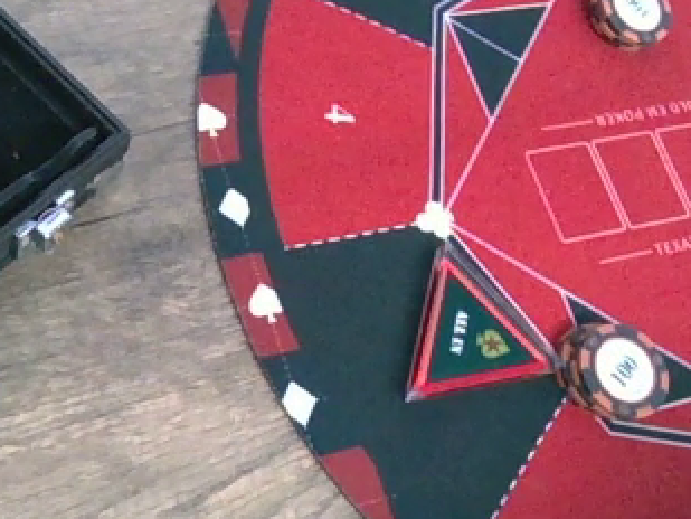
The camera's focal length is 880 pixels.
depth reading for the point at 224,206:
357 millimeters
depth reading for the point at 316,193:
374 millimeters
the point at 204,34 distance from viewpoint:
390 millimeters
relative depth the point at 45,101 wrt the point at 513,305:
-56 millimeters
